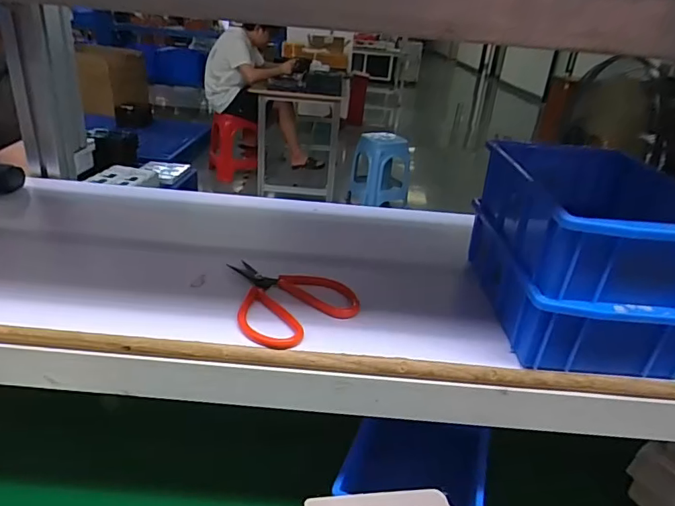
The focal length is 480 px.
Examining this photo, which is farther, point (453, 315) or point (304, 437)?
point (304, 437)

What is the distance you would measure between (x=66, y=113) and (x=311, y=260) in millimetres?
369

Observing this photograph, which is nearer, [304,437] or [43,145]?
[43,145]

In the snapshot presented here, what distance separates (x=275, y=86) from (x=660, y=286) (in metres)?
2.574

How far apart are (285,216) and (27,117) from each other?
1.102ft

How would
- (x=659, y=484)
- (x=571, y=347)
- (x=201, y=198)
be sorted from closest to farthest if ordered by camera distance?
(x=571, y=347) < (x=659, y=484) < (x=201, y=198)

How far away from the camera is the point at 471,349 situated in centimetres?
53.6

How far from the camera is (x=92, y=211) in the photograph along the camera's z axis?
0.625 m

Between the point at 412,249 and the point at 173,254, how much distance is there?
33.7 centimetres

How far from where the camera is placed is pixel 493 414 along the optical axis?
594 mm

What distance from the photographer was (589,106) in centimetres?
107.1

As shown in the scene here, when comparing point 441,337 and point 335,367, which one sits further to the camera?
point 441,337

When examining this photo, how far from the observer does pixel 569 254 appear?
30.6 centimetres

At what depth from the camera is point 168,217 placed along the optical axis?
673 mm

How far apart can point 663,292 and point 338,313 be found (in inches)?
9.05

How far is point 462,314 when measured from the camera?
1.794 feet

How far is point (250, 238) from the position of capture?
0.697 metres

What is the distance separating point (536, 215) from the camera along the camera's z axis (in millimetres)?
349

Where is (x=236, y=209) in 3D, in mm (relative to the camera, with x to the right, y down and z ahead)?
(-144, -61, 684)

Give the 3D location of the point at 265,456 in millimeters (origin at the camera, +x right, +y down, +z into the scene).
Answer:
(-109, 308, 730)

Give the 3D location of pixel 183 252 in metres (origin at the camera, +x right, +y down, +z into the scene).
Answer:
(-0.220, 0.000, 0.687)

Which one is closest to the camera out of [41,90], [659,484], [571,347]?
[571,347]
